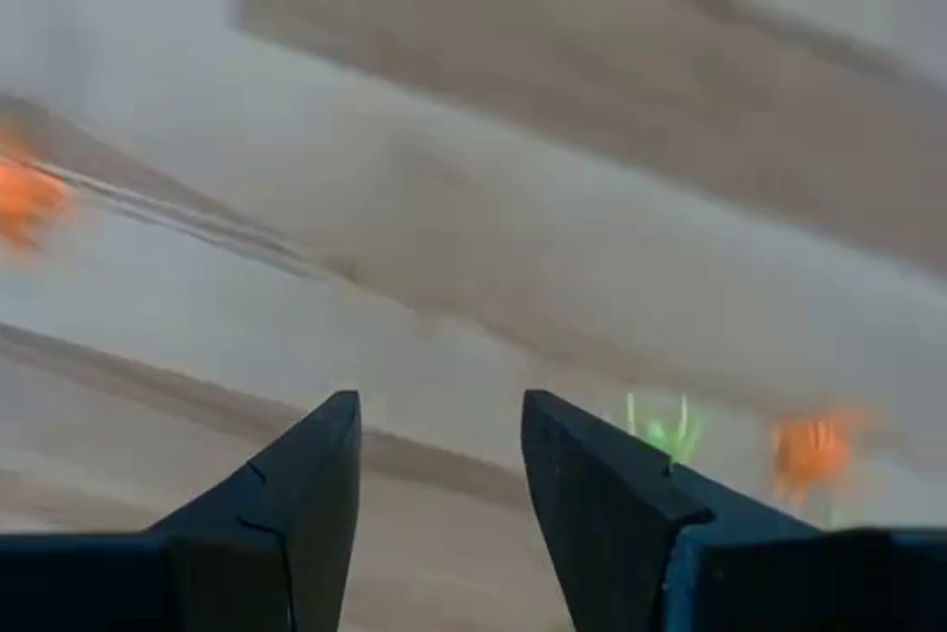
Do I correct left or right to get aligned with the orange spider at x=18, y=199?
left

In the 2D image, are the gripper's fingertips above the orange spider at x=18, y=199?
no

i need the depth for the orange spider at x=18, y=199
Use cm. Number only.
14.6

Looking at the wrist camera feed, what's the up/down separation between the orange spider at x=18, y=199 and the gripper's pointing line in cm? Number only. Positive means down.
-3.3

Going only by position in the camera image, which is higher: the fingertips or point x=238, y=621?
the fingertips

